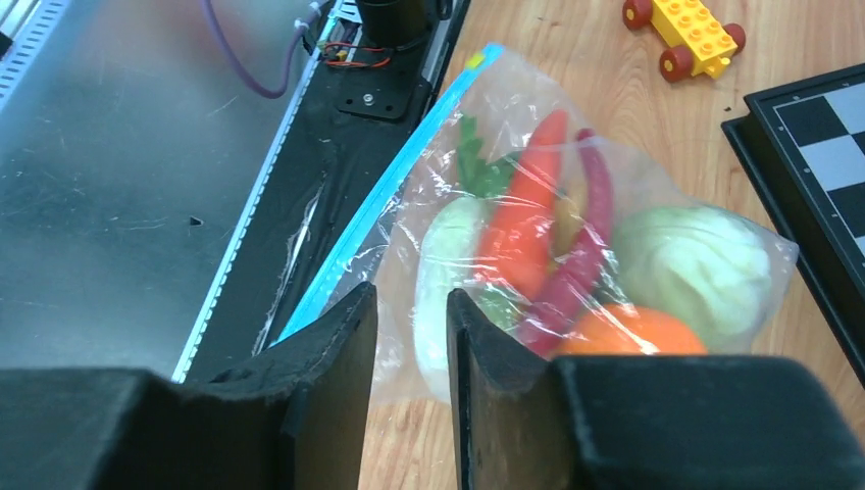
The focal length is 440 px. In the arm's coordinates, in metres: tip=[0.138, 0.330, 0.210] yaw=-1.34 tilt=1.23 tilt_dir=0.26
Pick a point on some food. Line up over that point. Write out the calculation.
Food: at (692, 257)
Going straight down, the gripper lands at: (446, 354)
Gap right in the picture ≈ 0.141 m
Gap up in the picture ≈ 0.039 m
Picture right, in the arm's axes = (cos(yaw), sin(yaw)) = (cos(-1.34), sin(-1.34)) = (0.229, -0.973)
Picture up, in the arm's axes = (-sin(yaw), cos(yaw)) = (0.973, 0.229)
Move = gap right · picture right + gap up · picture up = 0.141 · (0.229, -0.973) + 0.039 · (0.973, 0.229) = (0.070, -0.128) m
New position = tip + move = (0.138, 0.330) + (0.070, -0.128) = (0.208, 0.202) m
Length of the move = √(0.070² + (-0.128)²) = 0.146 m
Lined up to begin with (within 0.02 m)? 0.146 ≥ 0.02, so no
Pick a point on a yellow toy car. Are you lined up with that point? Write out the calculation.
Yellow toy car: at (704, 43)
Going straight down, the gripper lands at: (446, 354)
Gap right in the picture ≈ 0.216 m
Gap up in the picture ≈ 0.238 m
Picture right, in the arm's axes = (cos(yaw), sin(yaw)) = (cos(-1.34), sin(-1.34)) = (0.229, -0.973)
Picture up, in the arm's axes = (-sin(yaw), cos(yaw)) = (0.973, 0.229)
Move = gap right · picture right + gap up · picture up = 0.216 · (0.229, -0.973) + 0.238 · (0.973, 0.229) = (0.281, -0.156) m
New position = tip + move = (0.138, 0.330) + (0.281, -0.156) = (0.419, 0.174) m
Length of the move = √(0.281² + (-0.156)²) = 0.321 m
Lined up (within 0.02 m)? 0.321 ≥ 0.02, so no
